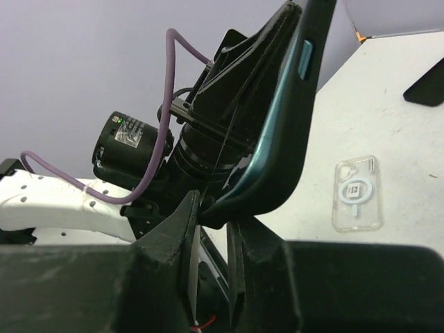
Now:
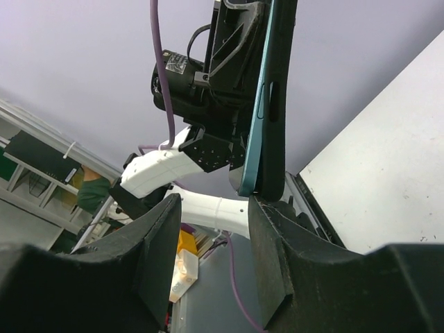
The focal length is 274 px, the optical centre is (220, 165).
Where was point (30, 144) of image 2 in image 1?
out of view
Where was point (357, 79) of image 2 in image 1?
hidden
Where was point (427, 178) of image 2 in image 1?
[314, 220]
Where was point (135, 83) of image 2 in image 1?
[2, 108]
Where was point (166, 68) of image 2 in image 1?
moved
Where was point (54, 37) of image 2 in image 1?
out of view
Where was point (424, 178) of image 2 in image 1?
[313, 220]
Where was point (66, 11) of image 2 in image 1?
out of view
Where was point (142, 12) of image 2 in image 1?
[22, 27]
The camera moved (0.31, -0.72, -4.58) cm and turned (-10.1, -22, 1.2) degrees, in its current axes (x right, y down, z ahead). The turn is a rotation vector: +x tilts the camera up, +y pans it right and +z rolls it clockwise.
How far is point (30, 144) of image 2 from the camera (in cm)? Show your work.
In image 1: out of view, so can't triangulate
Estimated depth ≈ 81.4 cm
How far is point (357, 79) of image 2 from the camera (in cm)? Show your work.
In image 1: hidden, so can't triangulate
Estimated depth ≈ 70.3 cm
